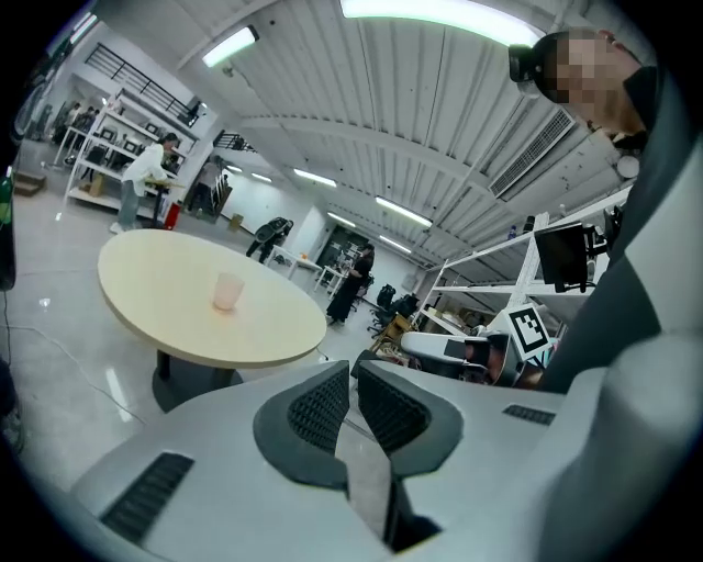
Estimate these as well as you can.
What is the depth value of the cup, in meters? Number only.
0.40
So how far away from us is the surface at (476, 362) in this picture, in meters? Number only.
0.14
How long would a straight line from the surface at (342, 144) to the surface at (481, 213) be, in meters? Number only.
2.75
